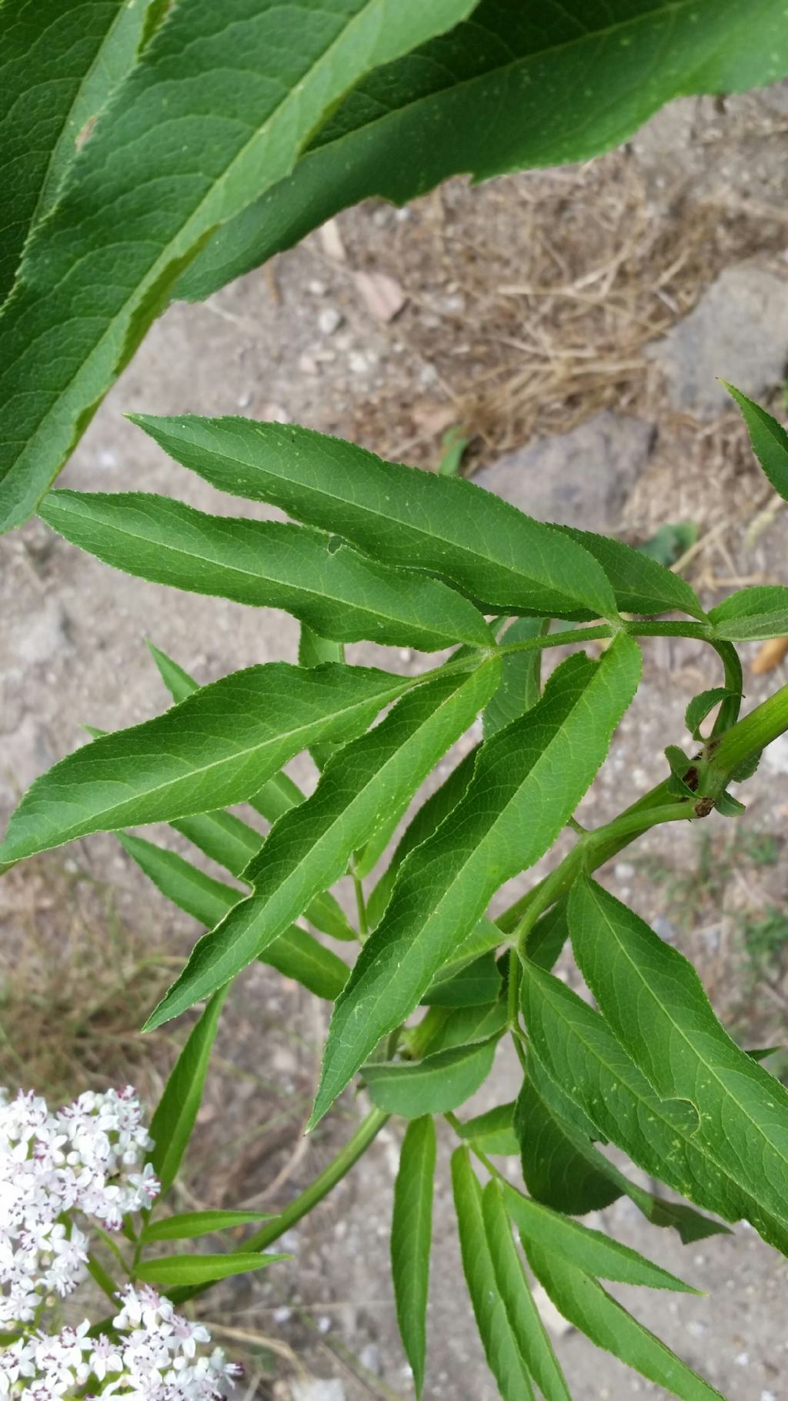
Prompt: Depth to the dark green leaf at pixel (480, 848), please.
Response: The dark green leaf at pixel (480, 848) sits about 15.0 inches away.

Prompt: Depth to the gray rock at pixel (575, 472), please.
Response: The gray rock at pixel (575, 472) sits about 42.1 inches away.

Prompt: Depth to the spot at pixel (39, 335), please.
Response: The spot at pixel (39, 335) sits about 10.9 inches away.

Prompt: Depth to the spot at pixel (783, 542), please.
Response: The spot at pixel (783, 542) sits about 40.2 inches away.

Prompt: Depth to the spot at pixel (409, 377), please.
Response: The spot at pixel (409, 377) sits about 45.8 inches away.

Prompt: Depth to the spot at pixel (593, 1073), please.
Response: The spot at pixel (593, 1073) sits about 16.8 inches away.

